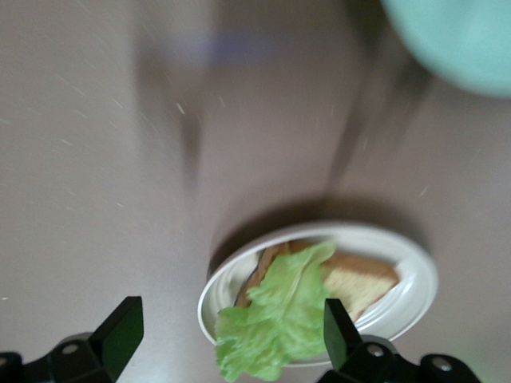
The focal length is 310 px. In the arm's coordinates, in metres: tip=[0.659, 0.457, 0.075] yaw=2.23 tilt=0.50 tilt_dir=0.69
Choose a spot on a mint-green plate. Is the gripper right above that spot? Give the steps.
Mint-green plate: pixel (471, 40)
Going straight down, the gripper lands at: (239, 213)
Gap right in the picture ≈ 0.115 m
Gap up in the picture ≈ 0.118 m
Picture right, in the arm's axes = (cos(yaw), sin(yaw)) = (cos(2.23), sin(2.23)) = (-0.612, 0.790)
Picture up, in the arm's axes = (-sin(yaw), cos(yaw)) = (-0.790, -0.612)
Move = gap right × picture right + gap up × picture up = 0.115 × (-0.612, 0.790) + 0.118 × (-0.790, -0.612) = (-0.164, 0.019) m
Goal = tip + move = (0.659, 0.457) + (-0.164, 0.019) = (0.495, 0.476) m
Distance to move = √((-0.164)² + 0.019²) = 0.165 m
Lined up (within 0.02 m)? 0.165 ≥ 0.02, so no
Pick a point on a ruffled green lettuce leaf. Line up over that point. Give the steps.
Ruffled green lettuce leaf: pixel (283, 315)
Going straight down, the gripper lands at: (239, 213)
Gap right in the picture ≈ 0.033 m
Gap up in the picture ≈ -0.084 m
Picture right, in the arm's axes = (cos(yaw), sin(yaw)) = (cos(2.23), sin(2.23)) = (-0.612, 0.790)
Picture up, in the arm's axes = (-sin(yaw), cos(yaw)) = (-0.790, -0.612)
Move = gap right × picture right + gap up × picture up = 0.033 × (-0.612, 0.790) + (-0.084) × (-0.790, -0.612) = (0.046, 0.077) m
Goal = tip + move = (0.659, 0.457) + (0.046, 0.077) = (0.705, 0.534) m
Distance to move = √(0.046² + 0.077²) = 0.090 m
Already lined up (within 0.02 m)? 0.090 ≥ 0.02, so no
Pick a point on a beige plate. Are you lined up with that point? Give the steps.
Beige plate: pixel (417, 279)
Going straight down, the gripper lands at: (239, 213)
Gap right in the picture ≈ 0.145 m
Gap up in the picture ≈ -0.064 m
Picture right, in the arm's axes = (cos(yaw), sin(yaw)) = (cos(2.23), sin(2.23)) = (-0.612, 0.790)
Picture up, in the arm's axes = (-sin(yaw), cos(yaw)) = (-0.790, -0.612)
Move = gap right × picture right + gap up × picture up = 0.145 × (-0.612, 0.790) + (-0.064) × (-0.790, -0.612) = (-0.038, 0.154) m
Goal = tip + move = (0.659, 0.457) + (-0.038, 0.154) = (0.621, 0.611) m
Distance to move = √((-0.038)² + 0.154²) = 0.159 m
Lined up (within 0.02 m)? 0.159 ≥ 0.02, so no
